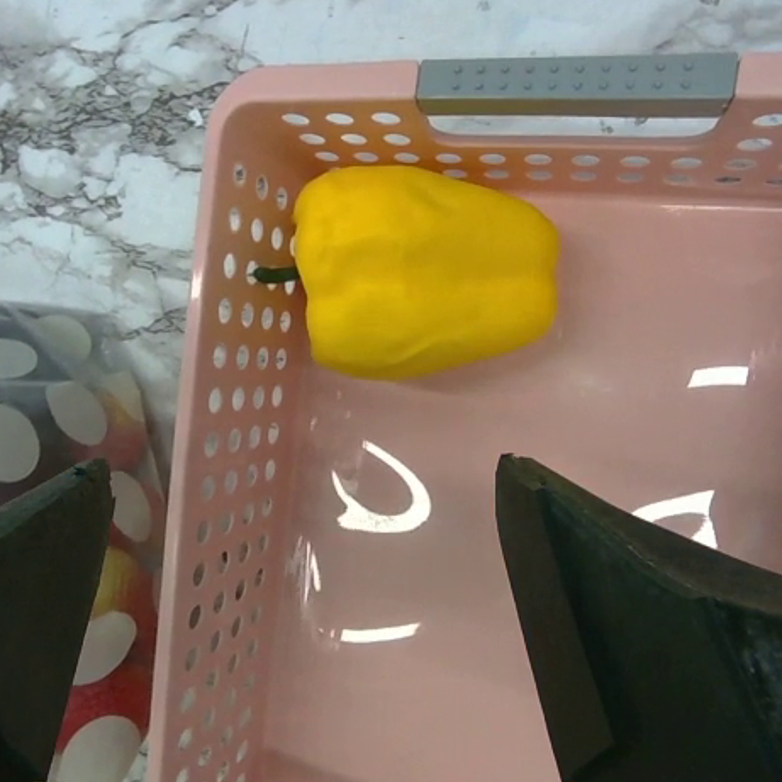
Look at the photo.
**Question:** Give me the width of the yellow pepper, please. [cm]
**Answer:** 6.6

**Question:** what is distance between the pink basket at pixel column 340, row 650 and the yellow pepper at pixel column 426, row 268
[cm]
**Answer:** 17.0

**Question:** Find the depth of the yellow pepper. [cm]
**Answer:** 20.4

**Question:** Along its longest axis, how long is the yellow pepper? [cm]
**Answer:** 10.0

